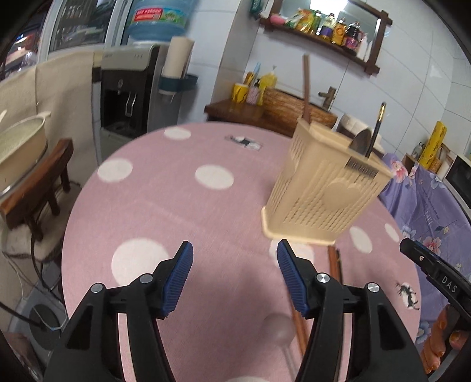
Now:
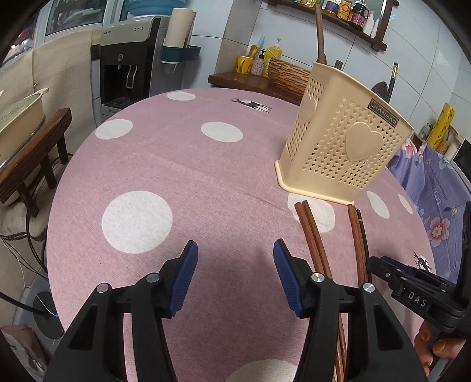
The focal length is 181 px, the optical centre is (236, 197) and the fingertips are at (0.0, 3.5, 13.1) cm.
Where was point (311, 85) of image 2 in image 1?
[294, 143]
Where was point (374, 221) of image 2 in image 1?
[353, 257]
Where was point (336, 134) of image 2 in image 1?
[316, 189]
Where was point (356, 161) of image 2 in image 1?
[335, 210]
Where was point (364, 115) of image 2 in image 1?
[343, 172]
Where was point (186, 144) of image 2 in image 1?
[181, 191]
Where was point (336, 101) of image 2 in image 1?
[316, 163]
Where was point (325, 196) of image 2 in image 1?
[306, 240]
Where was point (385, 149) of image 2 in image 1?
[363, 198]
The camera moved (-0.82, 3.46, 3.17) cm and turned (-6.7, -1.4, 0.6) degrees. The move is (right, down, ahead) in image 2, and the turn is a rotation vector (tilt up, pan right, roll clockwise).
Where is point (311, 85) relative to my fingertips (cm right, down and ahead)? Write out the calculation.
Match in image 1: (294, 143)
Lens distortion: too large to triangulate
Depth: about 15.9 cm
Right of the camera: about 8.3 cm
Down from the camera: about -12.4 cm
Offset = (right, down, depth) - fingertips = (8.3, -12.4, 15.9) - (0.0, 3.5, 13.1) = (8.3, -15.9, 2.8) cm
Would closing now pinch that exact spot? no
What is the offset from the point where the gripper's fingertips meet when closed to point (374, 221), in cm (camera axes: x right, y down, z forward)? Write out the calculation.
Match in image 1: (353, 257)
Lens distortion: too large to triangulate
Depth: about 22.7 cm
Right of the camera: about 22.2 cm
Down from the camera: about 3.9 cm
Offset = (right, down, depth) - fingertips = (22.2, 3.9, 22.7) - (0.0, 3.5, 13.1) = (22.2, 0.4, 9.6) cm
Would closing now pinch that exact spot? no
